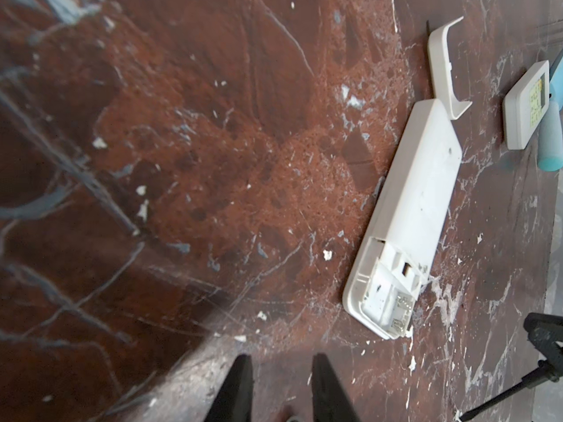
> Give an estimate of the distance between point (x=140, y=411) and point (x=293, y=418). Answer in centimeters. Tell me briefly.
A straight line from point (x=140, y=411) to point (x=293, y=418) would be 7.2 cm long.
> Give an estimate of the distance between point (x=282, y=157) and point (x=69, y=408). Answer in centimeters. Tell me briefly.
A straight line from point (x=282, y=157) to point (x=69, y=408) would be 9.8 cm long.
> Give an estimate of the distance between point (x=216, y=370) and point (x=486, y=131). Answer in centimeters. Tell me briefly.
A straight line from point (x=216, y=370) to point (x=486, y=131) would be 29.6 cm long.
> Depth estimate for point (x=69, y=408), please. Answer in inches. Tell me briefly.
In camera coordinates, point (x=69, y=408) has a depth of 3.2 in.
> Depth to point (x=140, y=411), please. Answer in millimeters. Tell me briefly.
The depth of point (x=140, y=411) is 93 mm.
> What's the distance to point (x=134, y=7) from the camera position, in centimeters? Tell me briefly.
The z-distance from the camera to point (x=134, y=7) is 8.2 cm.
